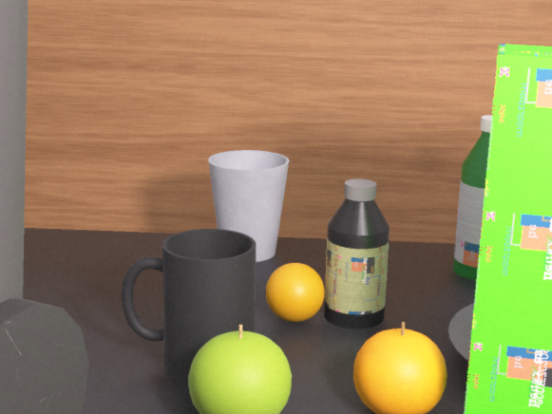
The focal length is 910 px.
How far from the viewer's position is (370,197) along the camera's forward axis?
0.847 meters

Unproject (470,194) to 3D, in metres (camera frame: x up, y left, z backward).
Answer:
(0.014, -0.209, -0.972)

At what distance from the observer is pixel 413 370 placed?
0.678m

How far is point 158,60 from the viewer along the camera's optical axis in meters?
1.335

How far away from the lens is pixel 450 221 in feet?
4.538

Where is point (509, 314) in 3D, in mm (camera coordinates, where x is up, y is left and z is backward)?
(-74, -161, -621)

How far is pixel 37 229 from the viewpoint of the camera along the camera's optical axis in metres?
1.126

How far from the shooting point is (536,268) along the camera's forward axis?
607 millimetres

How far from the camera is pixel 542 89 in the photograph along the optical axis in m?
0.573

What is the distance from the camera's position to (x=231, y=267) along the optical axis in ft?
2.397

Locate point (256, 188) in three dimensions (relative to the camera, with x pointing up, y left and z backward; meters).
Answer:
(0.020, 0.022, -0.996)

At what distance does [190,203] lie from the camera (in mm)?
1399
